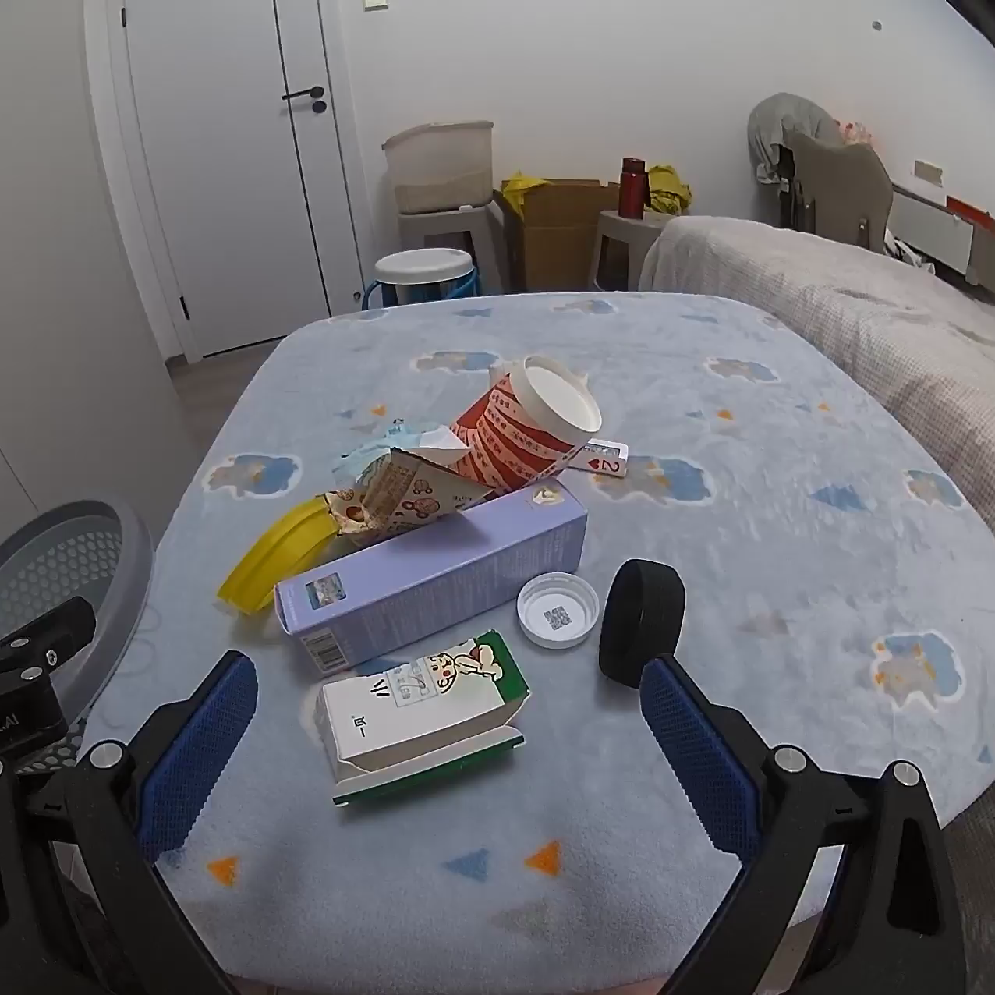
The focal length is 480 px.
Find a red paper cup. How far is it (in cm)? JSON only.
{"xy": [533, 420], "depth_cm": 22.0}
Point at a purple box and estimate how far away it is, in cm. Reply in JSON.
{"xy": [377, 600], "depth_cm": 20.1}
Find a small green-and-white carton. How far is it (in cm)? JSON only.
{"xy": [420, 720], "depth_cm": 17.4}
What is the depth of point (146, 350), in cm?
85.1
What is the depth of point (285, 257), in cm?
159.5
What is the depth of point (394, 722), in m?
0.174
